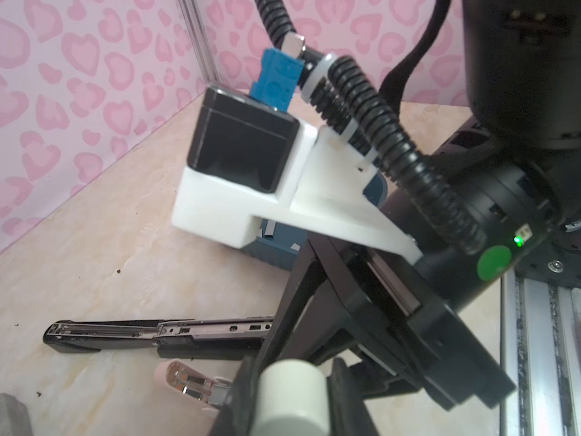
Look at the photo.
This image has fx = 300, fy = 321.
What depth does the camera see the small pink-and-white stapler at (188, 382) at? Tell me briefly.
Around 27.8 centimeters.
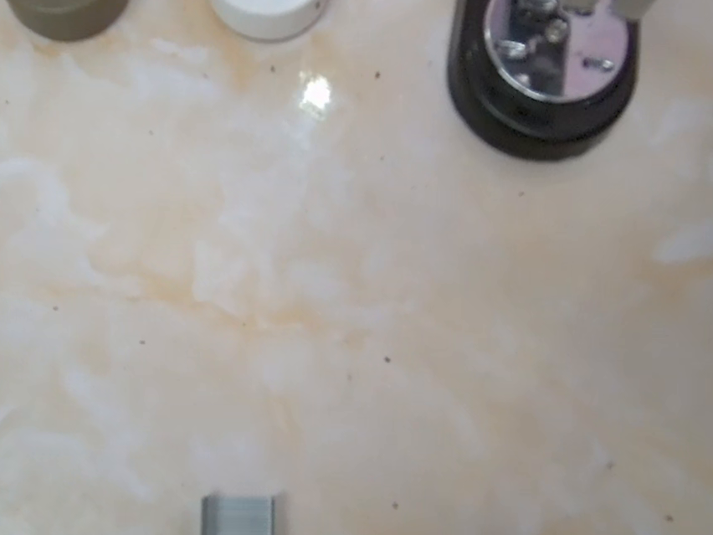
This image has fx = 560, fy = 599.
What depth does the camera see the black stapler at (542, 60) at? Tell me briefly.
Around 12.3 centimeters.
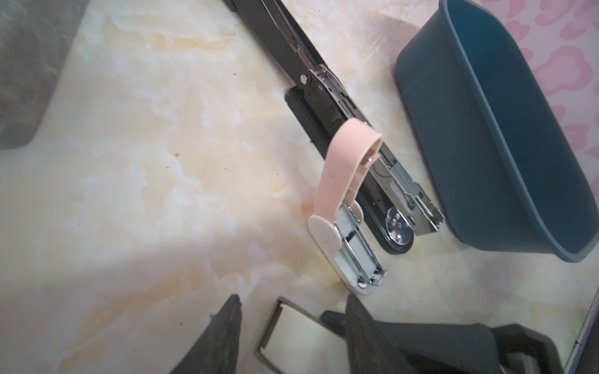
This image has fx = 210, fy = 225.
What depth does the camera see the dark blue tray at (469, 146) at? Tell me briefly.
Around 17.9 centimeters.
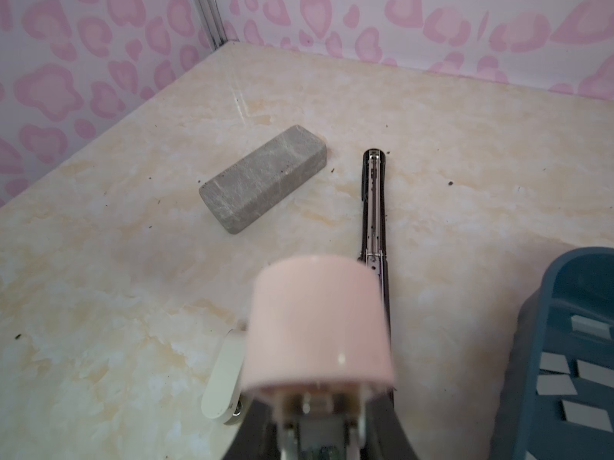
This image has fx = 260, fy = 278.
What depth does the camera see the dark teal plastic tray at (597, 259) at? Tell me briefly.
Around 17.8 centimeters.
